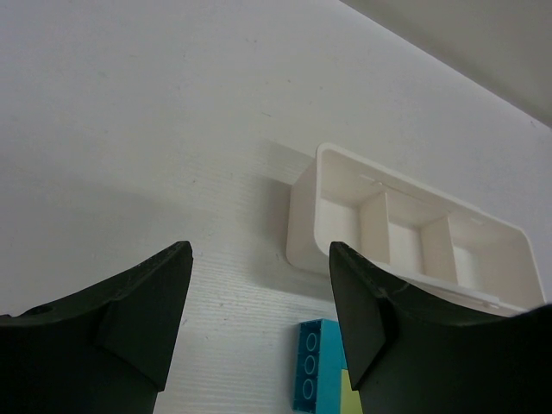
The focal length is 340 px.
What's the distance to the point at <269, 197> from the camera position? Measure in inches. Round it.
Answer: approximately 12 inches
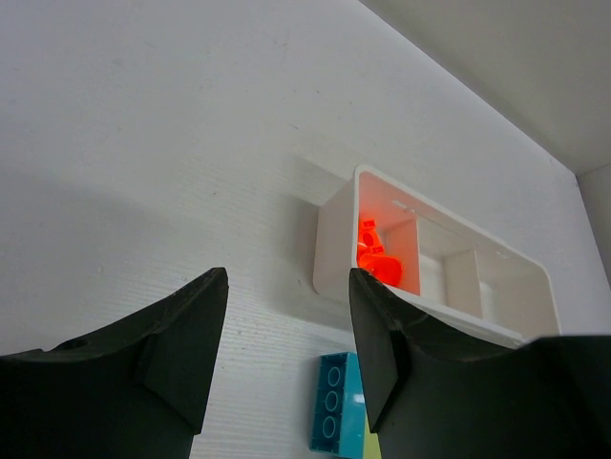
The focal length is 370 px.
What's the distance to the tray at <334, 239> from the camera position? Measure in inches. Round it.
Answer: approximately 11 inches
